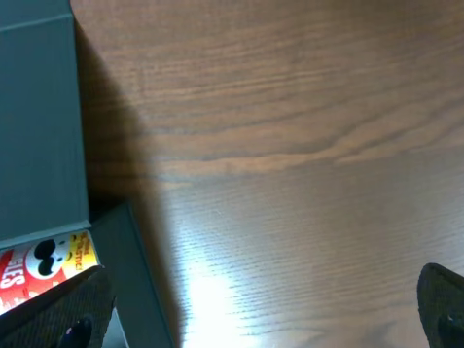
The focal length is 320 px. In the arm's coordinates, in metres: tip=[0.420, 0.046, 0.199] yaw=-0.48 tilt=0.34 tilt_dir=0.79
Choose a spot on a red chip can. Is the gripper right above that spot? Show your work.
Red chip can: pixel (17, 272)
Where the gripper would land: (238, 186)
Offset right in the picture: about -0.166 m
Offset up in the picture: about -0.053 m
Picture right, in the arm's axes = (cos(yaw), sin(yaw)) = (cos(-0.48), sin(-0.48)) = (0.887, -0.462)
Picture up, in the arm's axes = (-sin(yaw), cos(yaw)) = (0.462, 0.887)
Move = offset right * picture right + offset up * picture up = -0.166 * (0.887, -0.462) + (-0.053) * (0.462, 0.887) = (-0.172, 0.030) m
Goal = tip + move = (0.420, 0.046) + (-0.172, 0.030) = (0.248, 0.076) m
Distance to move = sqrt((-0.172)^2 + 0.030^2) = 0.175 m
Lined up (within 0.02 m)? 0.175 >= 0.02, so no
